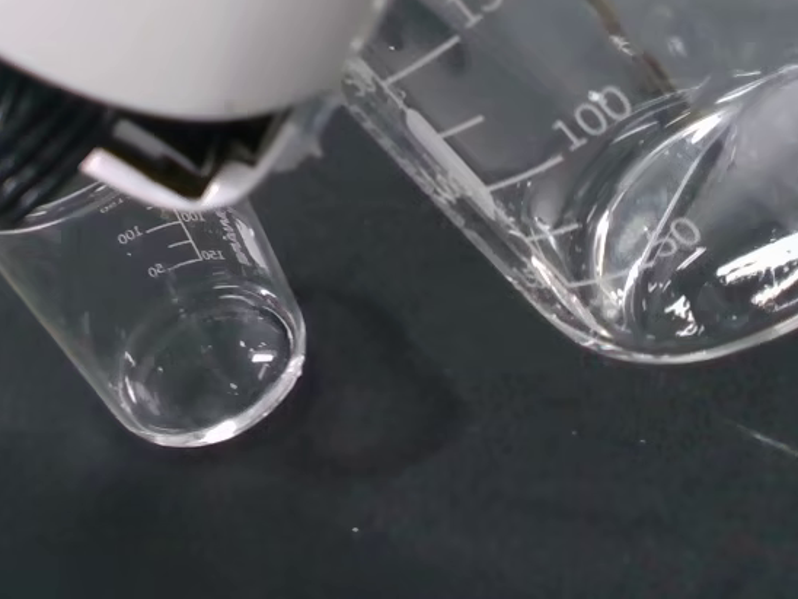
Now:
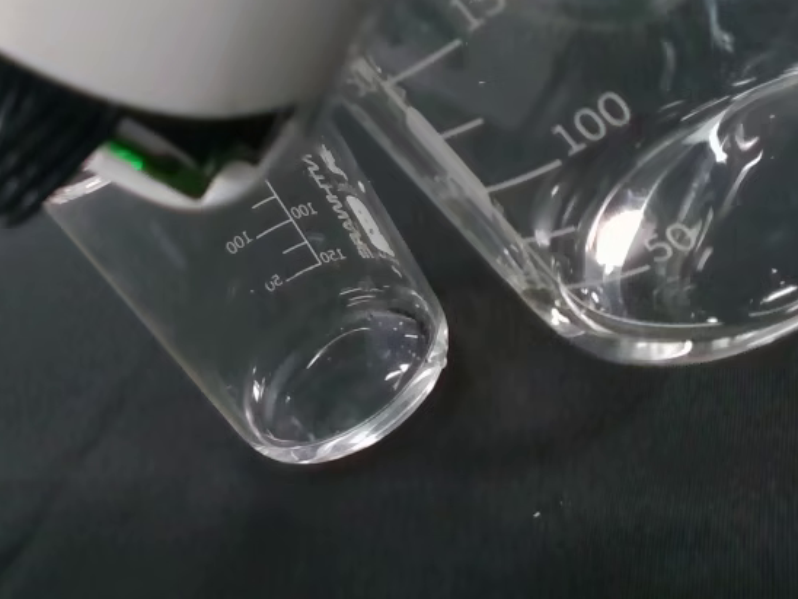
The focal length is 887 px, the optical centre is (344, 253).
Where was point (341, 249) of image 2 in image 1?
[221, 251]
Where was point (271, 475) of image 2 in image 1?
[135, 450]
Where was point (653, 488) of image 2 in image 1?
[446, 522]
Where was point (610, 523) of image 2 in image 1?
[409, 546]
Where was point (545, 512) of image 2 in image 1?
[362, 528]
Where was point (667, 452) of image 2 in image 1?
[462, 492]
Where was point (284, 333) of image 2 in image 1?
[160, 315]
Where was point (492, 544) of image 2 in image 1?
[316, 548]
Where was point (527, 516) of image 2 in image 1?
[348, 529]
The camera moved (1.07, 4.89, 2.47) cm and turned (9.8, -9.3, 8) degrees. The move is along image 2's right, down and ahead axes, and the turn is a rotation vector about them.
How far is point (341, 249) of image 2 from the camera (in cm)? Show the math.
In image 1: (221, 251)
Lens distortion: small
Without the rotation = (221, 251) rotated by (-9.8, 9.3, -8) degrees = (376, 411)
Parallax in y = 411 - 249 = 162 px
Pixels from centre = 411 - 253 = 158 px
Depth = (focal length * move down - pixels from centre * move ahead) / parallax = (887 * 4.89 - 158 * 2.47) / 162 = (4337.43 - 390.26) / 162 = 3947.17 / 162 = 24.4 cm
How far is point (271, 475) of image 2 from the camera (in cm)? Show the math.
In image 1: (135, 450)
Lens distortion: small
Without the rotation = (135, 450) rotated by (-9.8, 9.3, -8) degrees = (316, 629)
Parallax in y = 629 - 475 = 154 px
Pixels from centre = 629 - 253 = 376 px
Depth = (focal length * move down - pixels from centre * move ahead) / parallax = (887 * 4.89 - 376 * 2.47) / 154 = (4337.43 - 928.72) / 154 = 3408.71 / 154 = 22.1 cm
